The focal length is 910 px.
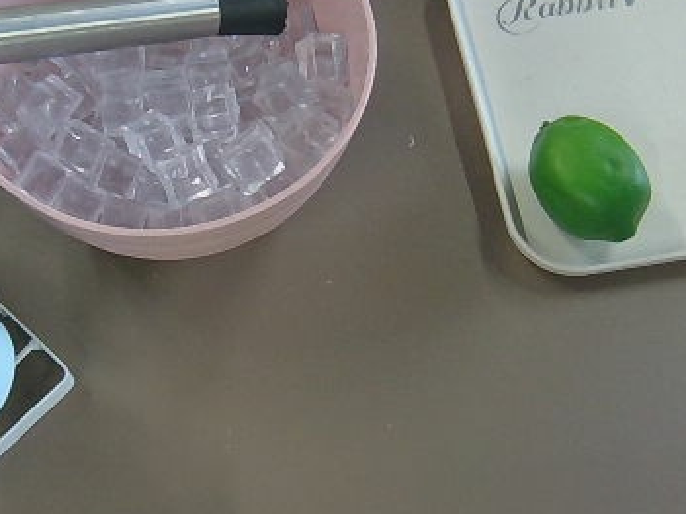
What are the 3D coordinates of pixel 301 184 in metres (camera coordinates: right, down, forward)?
(-0.018, -0.031, 0.392)

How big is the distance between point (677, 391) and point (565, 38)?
0.211 meters

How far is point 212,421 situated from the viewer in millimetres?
441

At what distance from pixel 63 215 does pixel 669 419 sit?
304 millimetres

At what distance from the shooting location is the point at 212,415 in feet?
1.450

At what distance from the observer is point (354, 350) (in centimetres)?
46.1

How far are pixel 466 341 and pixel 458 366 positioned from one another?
0.047 feet

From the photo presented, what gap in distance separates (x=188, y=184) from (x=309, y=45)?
0.327ft

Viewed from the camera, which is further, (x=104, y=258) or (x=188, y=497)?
(x=104, y=258)

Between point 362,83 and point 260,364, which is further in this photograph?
point 260,364

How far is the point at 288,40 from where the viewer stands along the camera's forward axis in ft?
1.532

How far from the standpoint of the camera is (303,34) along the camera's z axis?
0.470m

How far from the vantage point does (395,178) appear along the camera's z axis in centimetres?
50.3

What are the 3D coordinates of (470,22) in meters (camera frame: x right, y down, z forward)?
(0.072, -0.135, 0.542)

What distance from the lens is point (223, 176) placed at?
412 mm

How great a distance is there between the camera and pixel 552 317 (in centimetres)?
47.5

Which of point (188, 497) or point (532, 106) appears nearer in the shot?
point (188, 497)

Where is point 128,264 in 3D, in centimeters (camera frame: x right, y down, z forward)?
(-11.3, 0.4, 47.3)

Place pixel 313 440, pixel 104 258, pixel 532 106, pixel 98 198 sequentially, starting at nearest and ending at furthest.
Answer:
pixel 98 198 → pixel 313 440 → pixel 104 258 → pixel 532 106

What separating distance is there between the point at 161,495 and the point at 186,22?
8.88 inches

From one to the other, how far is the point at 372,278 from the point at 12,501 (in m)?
0.211

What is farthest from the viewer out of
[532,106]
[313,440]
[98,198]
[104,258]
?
[532,106]

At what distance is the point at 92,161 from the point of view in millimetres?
422
